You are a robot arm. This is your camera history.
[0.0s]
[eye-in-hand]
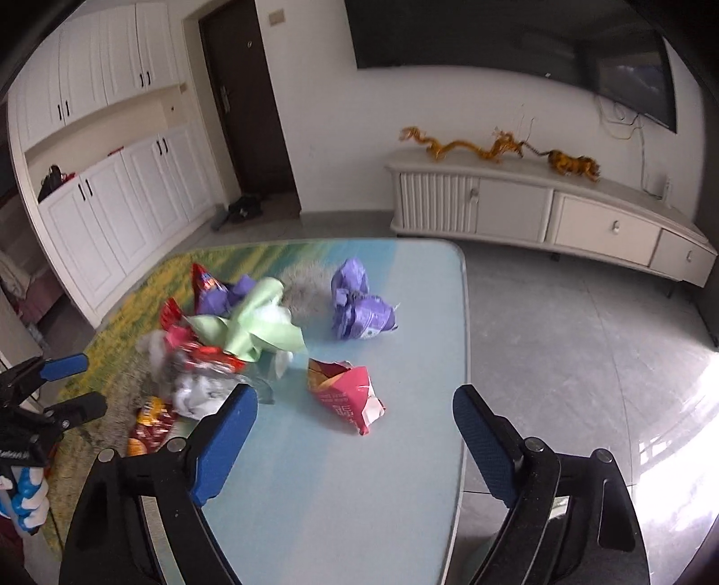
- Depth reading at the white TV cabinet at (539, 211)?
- about 0.806 m
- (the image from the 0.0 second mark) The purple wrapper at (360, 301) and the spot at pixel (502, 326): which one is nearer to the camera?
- the purple wrapper at (360, 301)
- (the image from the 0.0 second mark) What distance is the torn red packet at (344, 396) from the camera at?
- about 0.177 m
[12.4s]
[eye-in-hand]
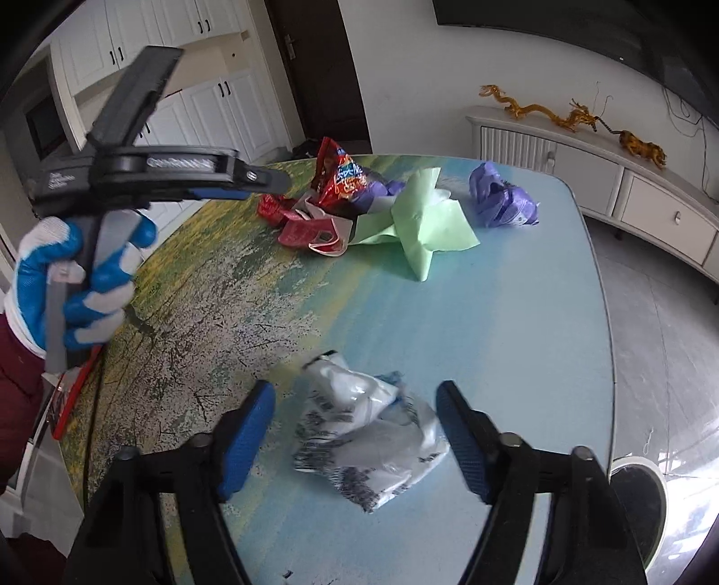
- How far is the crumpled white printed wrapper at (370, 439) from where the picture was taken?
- about 0.097 m
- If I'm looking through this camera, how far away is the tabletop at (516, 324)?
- about 0.158 m
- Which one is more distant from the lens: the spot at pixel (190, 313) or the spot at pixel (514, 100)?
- the spot at pixel (514, 100)
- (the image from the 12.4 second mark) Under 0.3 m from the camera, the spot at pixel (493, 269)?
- yes
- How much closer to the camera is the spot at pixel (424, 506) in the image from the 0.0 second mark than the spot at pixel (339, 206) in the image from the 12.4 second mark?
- 0.103 m
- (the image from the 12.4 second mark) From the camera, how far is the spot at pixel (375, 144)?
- about 1.335 m
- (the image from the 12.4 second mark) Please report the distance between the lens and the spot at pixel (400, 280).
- about 0.203 m
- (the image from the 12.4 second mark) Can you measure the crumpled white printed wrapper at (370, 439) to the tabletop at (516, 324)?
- about 0.123 m
